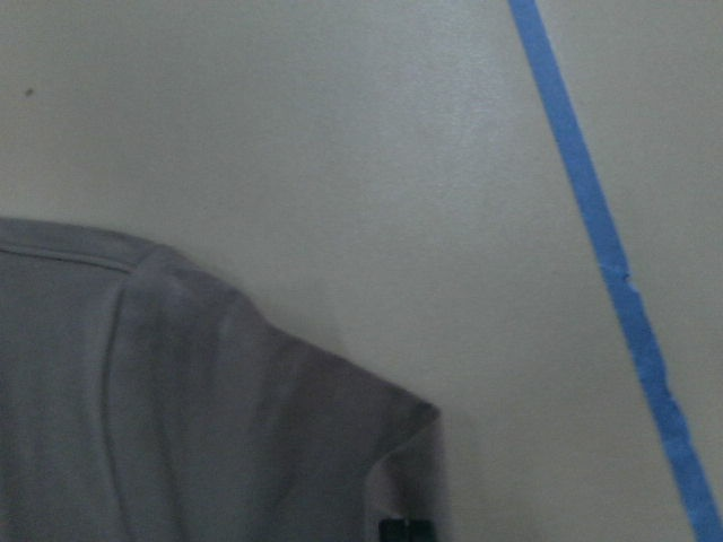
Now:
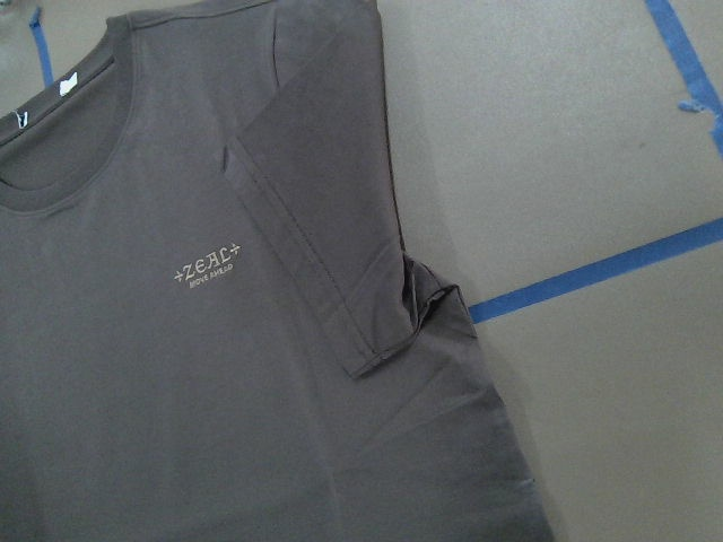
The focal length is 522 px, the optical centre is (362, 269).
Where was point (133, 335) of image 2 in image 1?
out of view
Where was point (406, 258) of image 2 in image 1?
out of view
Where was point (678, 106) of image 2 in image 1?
out of view
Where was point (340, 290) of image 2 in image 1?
out of view
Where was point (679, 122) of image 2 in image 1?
out of view
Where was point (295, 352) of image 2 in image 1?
out of view
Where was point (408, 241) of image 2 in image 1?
out of view
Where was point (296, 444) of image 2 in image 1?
out of view
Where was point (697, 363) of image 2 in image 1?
out of view
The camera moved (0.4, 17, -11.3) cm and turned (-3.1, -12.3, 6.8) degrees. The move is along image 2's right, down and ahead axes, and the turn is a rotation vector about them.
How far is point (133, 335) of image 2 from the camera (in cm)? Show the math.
In image 1: out of view, so can't triangulate
Estimated depth ≈ 35.9 cm
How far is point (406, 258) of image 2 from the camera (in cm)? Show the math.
In image 1: out of view, so can't triangulate
Estimated depth ≈ 28.8 cm
